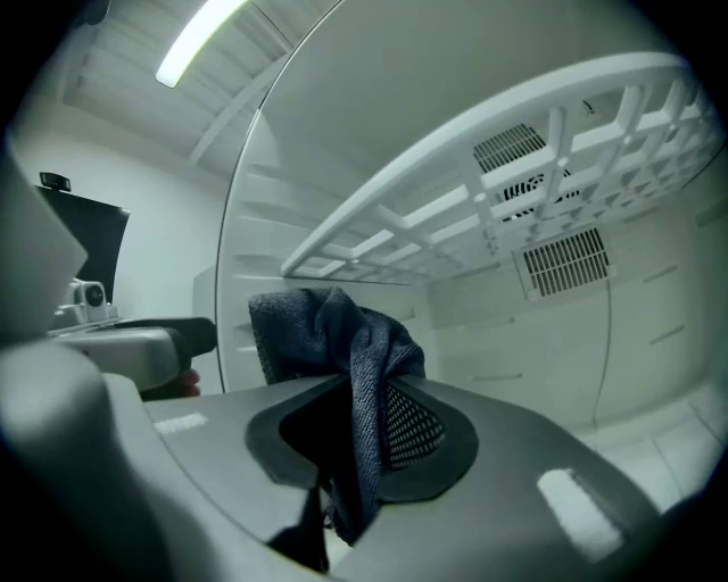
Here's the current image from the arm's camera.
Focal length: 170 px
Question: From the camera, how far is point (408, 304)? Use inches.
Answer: Roughly 7.8 inches from the viewpoint.

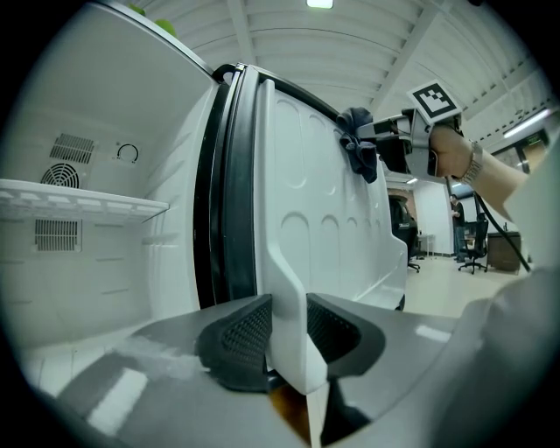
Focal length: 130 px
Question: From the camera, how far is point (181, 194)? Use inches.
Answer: Roughly 4.5 inches from the viewpoint.

